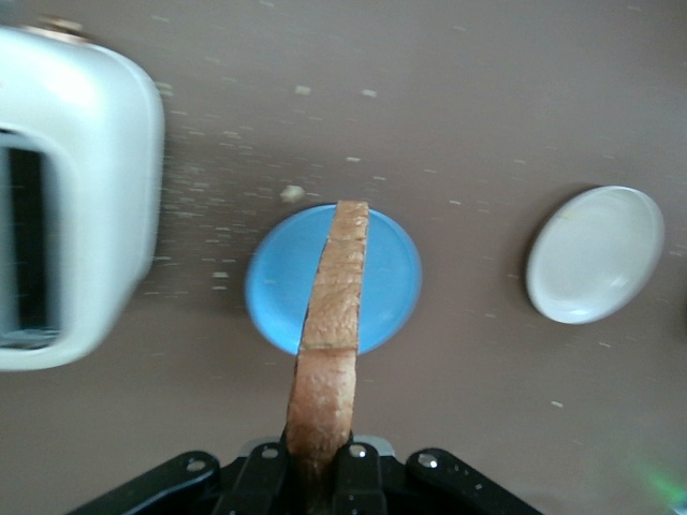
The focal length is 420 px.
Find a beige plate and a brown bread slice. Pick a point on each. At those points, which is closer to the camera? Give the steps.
Beige plate: at (596, 254), depth ≈ 56.9 cm
Brown bread slice: at (333, 311), depth ≈ 14.5 cm
Depths: 14.5 < 56.9
Answer: brown bread slice
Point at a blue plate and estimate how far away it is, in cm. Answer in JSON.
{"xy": [386, 284], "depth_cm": 51.0}
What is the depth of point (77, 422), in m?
0.50
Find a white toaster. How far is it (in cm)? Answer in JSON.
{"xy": [75, 193], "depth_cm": 25.4}
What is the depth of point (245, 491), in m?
0.09
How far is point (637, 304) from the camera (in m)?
0.64
